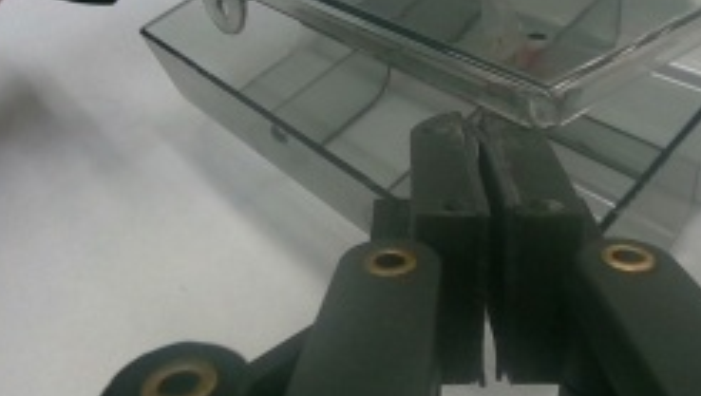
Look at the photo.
Operator: What distance is the surface at (132, 178) from the camera at? Measure in inches.
Robot: 9.8
Operator: Less than 4 inches from the camera: is that where the surface at (317, 340) is? True or false?
Robot: True
Operator: Depth-wise, which is further back, the surface at (411, 115) or the surface at (639, 129)?
Robot: surface at (411, 115)
Operator: quick check: the surface at (158, 300) or the surface at (463, 340) closer to cam?
Robot: surface at (463, 340)
Operator: Distance of the surface at (300, 158) from the lens? Measure in inches.
Robot: 6.9
